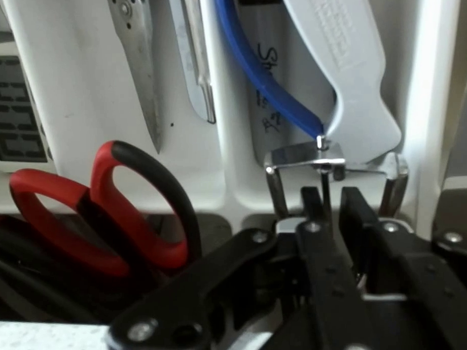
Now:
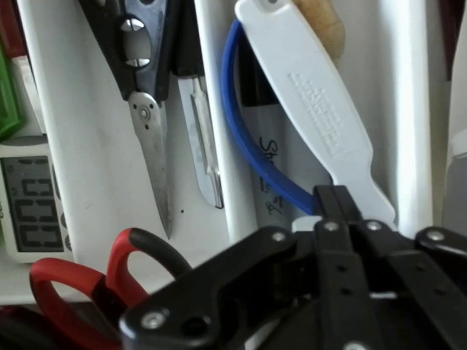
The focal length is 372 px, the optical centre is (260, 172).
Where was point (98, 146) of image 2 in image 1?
[75, 47]
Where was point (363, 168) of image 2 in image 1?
[372, 84]
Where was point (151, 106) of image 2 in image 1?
[133, 0]
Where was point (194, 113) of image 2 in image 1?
[184, 11]
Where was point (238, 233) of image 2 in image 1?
[231, 150]
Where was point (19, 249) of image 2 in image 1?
[0, 158]
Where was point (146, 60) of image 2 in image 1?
out of view
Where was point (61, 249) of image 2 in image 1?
[44, 159]
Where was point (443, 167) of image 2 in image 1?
[462, 86]
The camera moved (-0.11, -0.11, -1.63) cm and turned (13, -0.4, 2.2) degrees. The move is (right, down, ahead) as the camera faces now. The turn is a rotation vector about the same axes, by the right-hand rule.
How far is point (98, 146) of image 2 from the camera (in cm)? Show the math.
In image 1: (75, 47)
Lens distortion: small
With the camera's turn undone = (75, 47) rotated by (-13, 0.4, -2.2) degrees = (84, 143)
Shift in x = 84 - 98 = -14 px
Pixels from centre = 84 - 260 = -176 px
Depth = (focal length * move right - pixels from centre * move ahead) / shift = (372 * (-0.11) - (-176) * (-1.63)) / (-14) = (-40.92 - 286.88) / (-14) = -327.8 / (-14) = 23.4 cm
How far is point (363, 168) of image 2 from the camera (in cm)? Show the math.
In image 1: (372, 84)
Lens distortion: small
With the camera's turn undone = (372, 84) rotated by (-13, 0.4, -2.2) degrees = (370, 166)
Shift in x = 370 - 363 = 7 px, too small to triangulate
Depth ~ 19.1 cm
